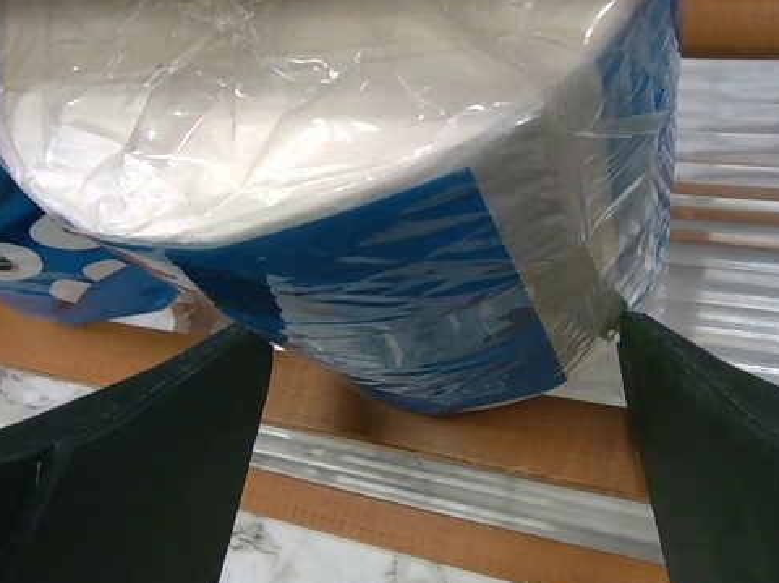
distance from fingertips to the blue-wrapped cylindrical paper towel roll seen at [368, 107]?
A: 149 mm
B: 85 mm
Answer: B: 85 mm
